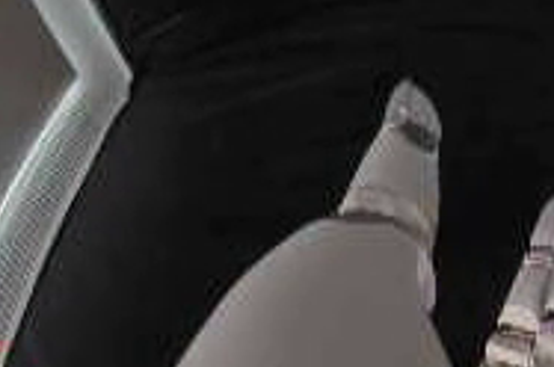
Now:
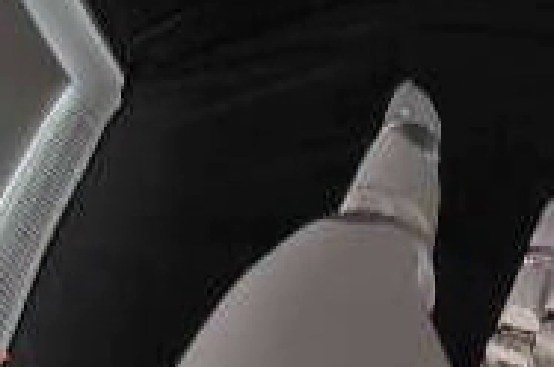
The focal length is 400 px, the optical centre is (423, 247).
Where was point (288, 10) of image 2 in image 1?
[295, 9]
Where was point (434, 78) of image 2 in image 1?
[436, 78]
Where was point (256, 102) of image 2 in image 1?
[261, 100]
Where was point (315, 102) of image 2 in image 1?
[321, 101]
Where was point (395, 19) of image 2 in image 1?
[402, 19]
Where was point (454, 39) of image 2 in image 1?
[461, 41]
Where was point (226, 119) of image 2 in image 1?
[231, 118]
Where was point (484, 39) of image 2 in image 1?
[491, 41]
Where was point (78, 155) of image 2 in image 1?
[83, 151]
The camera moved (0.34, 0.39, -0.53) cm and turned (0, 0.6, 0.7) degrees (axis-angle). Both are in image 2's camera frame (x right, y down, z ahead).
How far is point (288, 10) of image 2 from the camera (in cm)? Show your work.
Match in image 1: (295, 9)
Lens distortion: too large to triangulate
Depth: about 127.4 cm
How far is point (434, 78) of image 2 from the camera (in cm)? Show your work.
Match in image 1: (436, 78)
Lens distortion: too large to triangulate
Depth: about 97.9 cm
